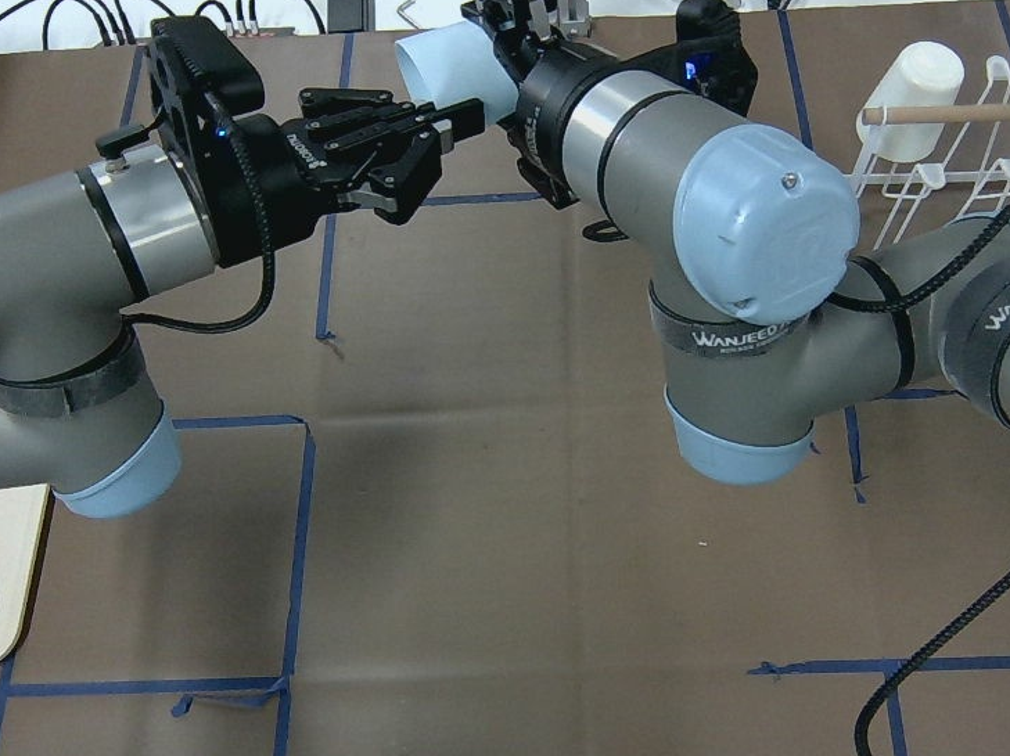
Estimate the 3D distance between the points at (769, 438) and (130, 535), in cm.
61.4
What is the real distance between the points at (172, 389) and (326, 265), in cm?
19.0
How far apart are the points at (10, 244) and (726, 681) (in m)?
0.58
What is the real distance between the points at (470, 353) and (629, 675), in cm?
32.9
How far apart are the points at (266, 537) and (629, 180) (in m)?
0.53
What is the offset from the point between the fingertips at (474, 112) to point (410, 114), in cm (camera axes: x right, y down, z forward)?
-3.7, 0.7, -2.0
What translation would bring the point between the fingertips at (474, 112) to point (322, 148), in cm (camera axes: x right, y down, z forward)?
-8.4, 3.6, -4.8
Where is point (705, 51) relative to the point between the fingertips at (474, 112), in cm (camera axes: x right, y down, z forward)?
13.2, -0.6, -8.5
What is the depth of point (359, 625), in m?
0.81
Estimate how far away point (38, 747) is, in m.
0.78
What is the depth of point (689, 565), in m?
0.82
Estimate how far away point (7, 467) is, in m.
0.55
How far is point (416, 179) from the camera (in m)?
0.56
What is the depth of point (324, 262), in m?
0.97
